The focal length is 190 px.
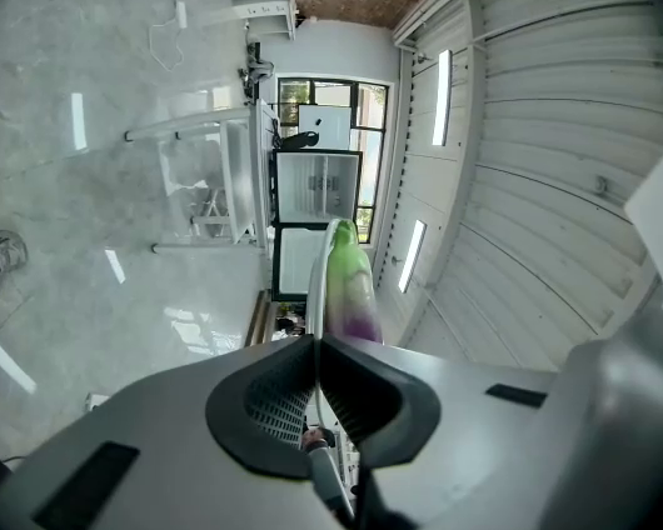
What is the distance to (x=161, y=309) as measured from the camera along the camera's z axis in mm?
983

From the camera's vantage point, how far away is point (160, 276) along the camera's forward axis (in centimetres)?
97.2

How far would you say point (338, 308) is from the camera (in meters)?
0.127

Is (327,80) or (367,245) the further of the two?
(367,245)

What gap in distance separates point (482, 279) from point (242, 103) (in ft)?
13.103

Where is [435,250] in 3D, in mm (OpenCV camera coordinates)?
(1478, -178, 2536)

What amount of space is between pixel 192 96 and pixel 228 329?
2.499 metres

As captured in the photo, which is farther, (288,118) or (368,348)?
(288,118)

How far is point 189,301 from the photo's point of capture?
1.319 m

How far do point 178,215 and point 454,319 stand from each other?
3.384 metres

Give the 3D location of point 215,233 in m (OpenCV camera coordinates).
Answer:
(-1.194, -0.313, 1.720)

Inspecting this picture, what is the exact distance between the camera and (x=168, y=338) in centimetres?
102.5

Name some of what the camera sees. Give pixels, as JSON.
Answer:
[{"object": "eggplant", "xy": [352, 289]}]

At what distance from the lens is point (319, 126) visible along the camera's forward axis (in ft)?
8.685

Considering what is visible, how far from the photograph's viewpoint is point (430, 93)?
7.116 ft

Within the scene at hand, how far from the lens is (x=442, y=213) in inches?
101.82

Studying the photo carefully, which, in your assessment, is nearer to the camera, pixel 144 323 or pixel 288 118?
pixel 144 323

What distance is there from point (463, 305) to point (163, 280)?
319.9cm
